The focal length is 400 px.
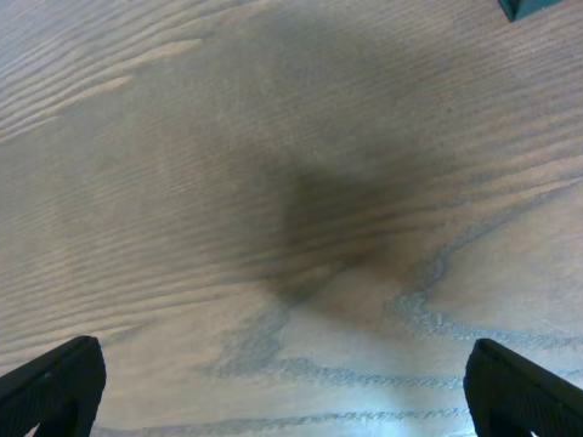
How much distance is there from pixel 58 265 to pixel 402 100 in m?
0.261

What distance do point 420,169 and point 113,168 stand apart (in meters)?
0.211

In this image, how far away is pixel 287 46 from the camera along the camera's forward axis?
258 mm

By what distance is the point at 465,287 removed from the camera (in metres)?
0.204

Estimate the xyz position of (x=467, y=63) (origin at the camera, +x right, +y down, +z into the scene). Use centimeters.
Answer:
(9.8, -8.6, 22.2)

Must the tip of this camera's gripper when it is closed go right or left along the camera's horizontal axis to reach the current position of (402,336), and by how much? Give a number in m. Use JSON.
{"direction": "right", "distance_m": 0.062}

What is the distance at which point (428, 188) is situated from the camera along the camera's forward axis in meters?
0.217

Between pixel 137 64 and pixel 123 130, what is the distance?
0.171ft

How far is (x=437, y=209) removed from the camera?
0.701 ft

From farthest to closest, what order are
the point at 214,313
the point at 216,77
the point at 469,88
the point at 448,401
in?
the point at 216,77, the point at 214,313, the point at 469,88, the point at 448,401

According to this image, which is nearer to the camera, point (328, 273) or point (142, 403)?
point (328, 273)

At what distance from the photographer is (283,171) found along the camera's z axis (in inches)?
9.57

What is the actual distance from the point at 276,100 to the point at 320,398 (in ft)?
0.592

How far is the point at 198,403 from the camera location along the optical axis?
234 mm

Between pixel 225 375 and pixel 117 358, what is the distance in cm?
7.9

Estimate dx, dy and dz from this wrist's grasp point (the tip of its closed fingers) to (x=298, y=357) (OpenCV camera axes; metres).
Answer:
(0.007, 0.044, 0.127)

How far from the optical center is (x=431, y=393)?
200 millimetres

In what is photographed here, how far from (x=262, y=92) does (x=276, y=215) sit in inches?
3.25

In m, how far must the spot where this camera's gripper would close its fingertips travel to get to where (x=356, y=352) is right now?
0.130

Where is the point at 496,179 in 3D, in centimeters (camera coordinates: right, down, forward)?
(10.7, -2.1, 20.8)

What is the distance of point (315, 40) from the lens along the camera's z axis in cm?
25.2

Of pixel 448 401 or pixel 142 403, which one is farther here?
pixel 142 403

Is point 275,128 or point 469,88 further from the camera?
point 275,128

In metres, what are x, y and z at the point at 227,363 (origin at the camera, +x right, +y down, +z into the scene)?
(-0.038, 0.086, 0.233)

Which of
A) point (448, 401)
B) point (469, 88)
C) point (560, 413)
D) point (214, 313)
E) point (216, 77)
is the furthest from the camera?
point (216, 77)

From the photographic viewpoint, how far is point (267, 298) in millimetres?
233

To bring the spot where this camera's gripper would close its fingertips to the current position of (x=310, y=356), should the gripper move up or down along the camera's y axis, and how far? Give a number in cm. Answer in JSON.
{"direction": "down", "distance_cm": 4.3}
